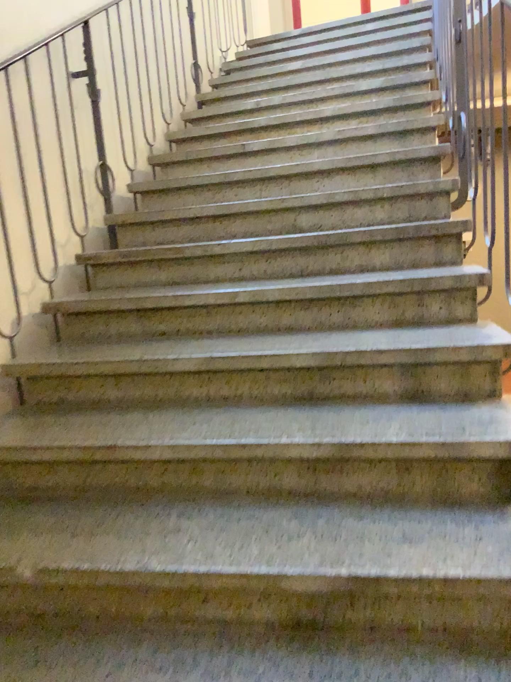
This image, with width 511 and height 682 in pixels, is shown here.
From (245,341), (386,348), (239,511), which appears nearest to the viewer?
(239,511)

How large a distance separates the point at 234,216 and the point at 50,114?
0.91 meters

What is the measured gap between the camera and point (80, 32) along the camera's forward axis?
2660 millimetres

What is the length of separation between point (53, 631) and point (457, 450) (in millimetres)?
1038

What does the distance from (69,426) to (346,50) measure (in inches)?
143

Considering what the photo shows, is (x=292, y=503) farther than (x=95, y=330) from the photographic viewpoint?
No

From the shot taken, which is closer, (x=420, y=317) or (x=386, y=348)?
(x=386, y=348)

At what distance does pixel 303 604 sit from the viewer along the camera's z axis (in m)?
1.23

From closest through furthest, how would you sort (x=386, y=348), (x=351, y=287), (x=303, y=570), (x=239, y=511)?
(x=303, y=570), (x=239, y=511), (x=386, y=348), (x=351, y=287)

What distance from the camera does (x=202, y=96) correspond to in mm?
4188

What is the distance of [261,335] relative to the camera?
6.08 ft

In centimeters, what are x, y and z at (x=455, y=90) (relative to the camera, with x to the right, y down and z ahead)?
(89, -108, 251)

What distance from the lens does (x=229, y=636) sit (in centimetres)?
122

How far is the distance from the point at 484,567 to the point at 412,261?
4.15 feet

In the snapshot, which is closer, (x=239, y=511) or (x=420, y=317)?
(x=239, y=511)

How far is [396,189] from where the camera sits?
244 cm

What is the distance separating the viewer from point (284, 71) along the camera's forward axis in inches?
167

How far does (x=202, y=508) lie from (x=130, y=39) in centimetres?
275

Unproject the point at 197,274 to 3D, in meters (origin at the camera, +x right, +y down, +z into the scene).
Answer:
(-0.23, -0.23, 2.25)

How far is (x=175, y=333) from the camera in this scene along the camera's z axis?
6.50 ft

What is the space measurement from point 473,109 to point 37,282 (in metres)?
1.78

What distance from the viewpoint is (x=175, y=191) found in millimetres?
3010

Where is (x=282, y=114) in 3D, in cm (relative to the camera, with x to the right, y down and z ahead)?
(17, -136, 352)
